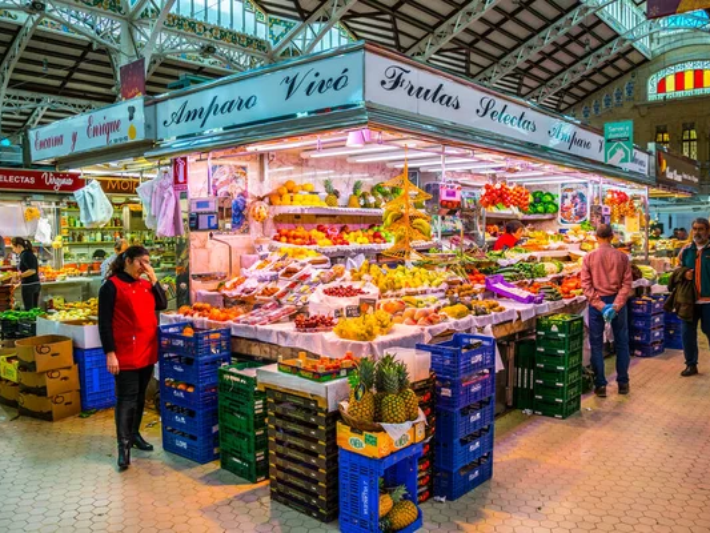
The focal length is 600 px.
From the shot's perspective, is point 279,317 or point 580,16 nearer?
point 279,317

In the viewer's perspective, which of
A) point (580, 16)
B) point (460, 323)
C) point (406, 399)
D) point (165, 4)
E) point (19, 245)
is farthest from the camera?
point (580, 16)

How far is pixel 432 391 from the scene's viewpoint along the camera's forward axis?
3928 mm

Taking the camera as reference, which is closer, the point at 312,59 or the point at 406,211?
the point at 312,59

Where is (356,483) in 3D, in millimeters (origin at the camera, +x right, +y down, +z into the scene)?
(8, 1207, 3344)

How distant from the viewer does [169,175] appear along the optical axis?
649cm

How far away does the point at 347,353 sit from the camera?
4149mm

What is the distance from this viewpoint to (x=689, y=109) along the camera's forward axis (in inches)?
1176

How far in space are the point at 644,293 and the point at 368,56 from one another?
20.2 feet

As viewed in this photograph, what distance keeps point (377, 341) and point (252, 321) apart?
128cm

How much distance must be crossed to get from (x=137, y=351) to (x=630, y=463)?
3.83 m

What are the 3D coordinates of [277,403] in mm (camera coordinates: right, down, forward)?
(-497, 879, 3864)

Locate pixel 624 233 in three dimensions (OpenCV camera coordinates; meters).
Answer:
(5.71, -0.69, 12.65)

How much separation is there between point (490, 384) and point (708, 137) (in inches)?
1229

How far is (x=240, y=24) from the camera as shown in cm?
1891

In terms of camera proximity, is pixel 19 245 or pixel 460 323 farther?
pixel 19 245

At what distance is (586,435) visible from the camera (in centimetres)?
517

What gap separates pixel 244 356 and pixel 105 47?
14.5 meters

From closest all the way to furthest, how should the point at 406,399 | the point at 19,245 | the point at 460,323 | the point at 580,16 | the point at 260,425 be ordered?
the point at 406,399 < the point at 260,425 < the point at 460,323 < the point at 19,245 < the point at 580,16

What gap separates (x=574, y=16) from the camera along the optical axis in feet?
69.7

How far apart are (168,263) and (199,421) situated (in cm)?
772

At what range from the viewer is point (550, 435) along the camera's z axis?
16.9 feet

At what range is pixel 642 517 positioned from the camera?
12.0ft
